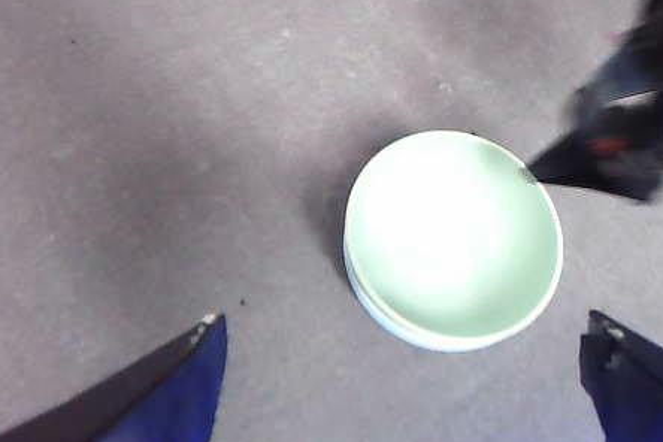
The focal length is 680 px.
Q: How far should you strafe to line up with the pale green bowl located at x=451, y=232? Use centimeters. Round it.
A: About 3cm to the right.
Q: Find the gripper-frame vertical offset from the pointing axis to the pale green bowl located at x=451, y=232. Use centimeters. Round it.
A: Go 13cm down.
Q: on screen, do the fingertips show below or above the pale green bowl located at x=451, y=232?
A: In the image, the fingertips are below the pale green bowl located at x=451, y=232.
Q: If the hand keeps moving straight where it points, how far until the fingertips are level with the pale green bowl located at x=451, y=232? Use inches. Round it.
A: 14in or so.
